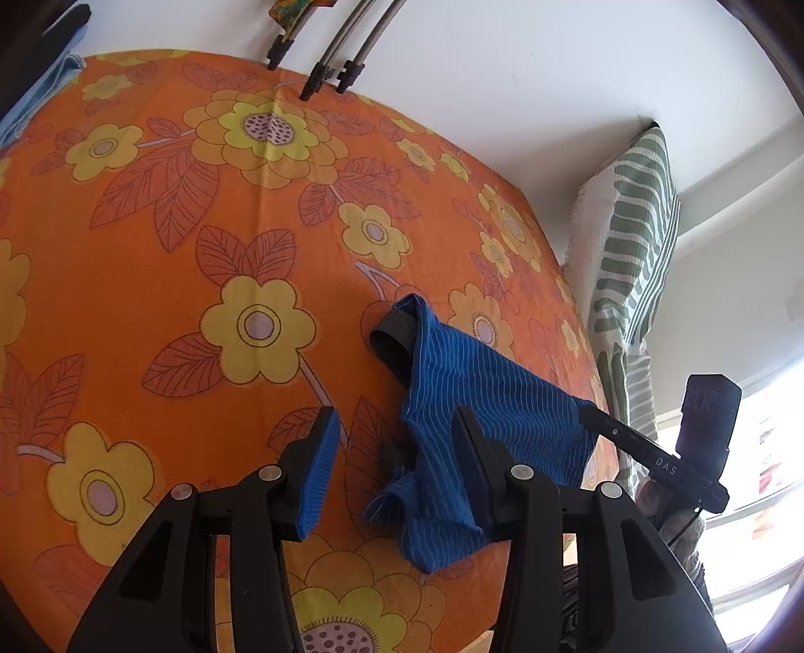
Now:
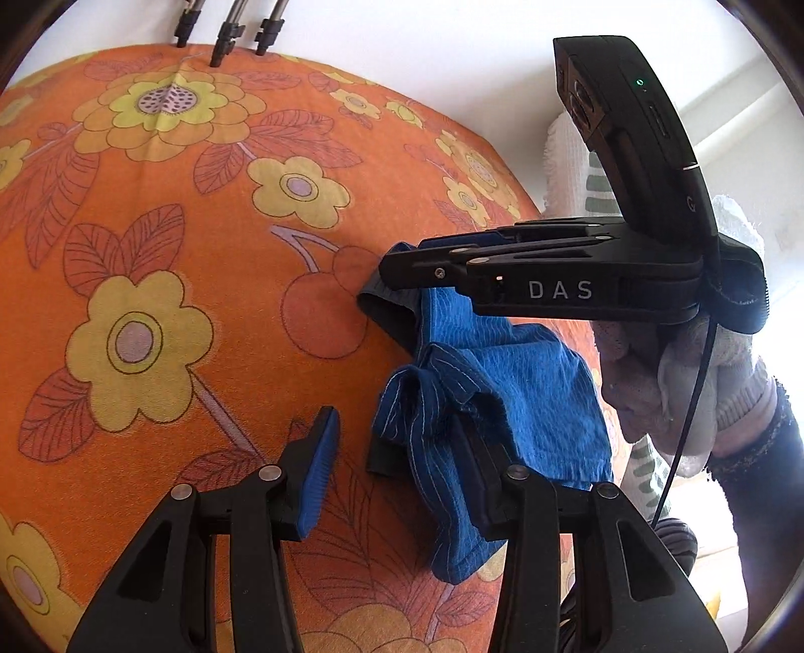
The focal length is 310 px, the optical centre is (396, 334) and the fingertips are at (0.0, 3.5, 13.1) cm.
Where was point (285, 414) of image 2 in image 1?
[358, 393]
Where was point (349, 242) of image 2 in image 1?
[407, 281]
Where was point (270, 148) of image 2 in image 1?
[354, 194]
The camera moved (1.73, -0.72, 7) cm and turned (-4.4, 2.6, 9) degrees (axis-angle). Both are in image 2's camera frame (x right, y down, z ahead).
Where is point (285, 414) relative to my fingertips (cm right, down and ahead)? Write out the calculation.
Match in image 1: (358, 393)
Lens distortion: too large to triangulate
Depth by eye: about 11.6 cm
Right of the camera: about -4.5 cm
Down from the camera: about 3.2 cm
From the fingertips = (right, down, depth) - fingertips = (-4.5, 3.2, 11.6) - (0.0, 3.5, 13.1) = (-4.5, -0.3, -1.5) cm
Between the fingers? maybe
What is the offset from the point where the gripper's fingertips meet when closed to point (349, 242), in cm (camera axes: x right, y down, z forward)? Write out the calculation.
Match in image 1: (407, 281)
Lens distortion: small
With the camera's turn undone = (407, 281) rotated by (4.4, -2.6, -9) degrees = (383, 256)
Parallax in x = 383 - 349 = 34 px
Pixels from centre = 383 - 396 = -13 px
Depth = (focal length * move right - pixels from centre * move ahead) / parallax = (310 * 1.73 - (-13) * 7) / 34 = (536.3 - (-91)) / 34 = 627.3 / 34 = 18.4 cm
Right of the camera: about -2.9 cm
Down from the camera: about -5.7 cm
From the fingertips = (right, down, depth) - fingertips = (-2.9, -5.7, 18.4) - (0.0, 3.5, 13.1) = (-2.9, -9.2, 5.3) cm
Between the fingers? no
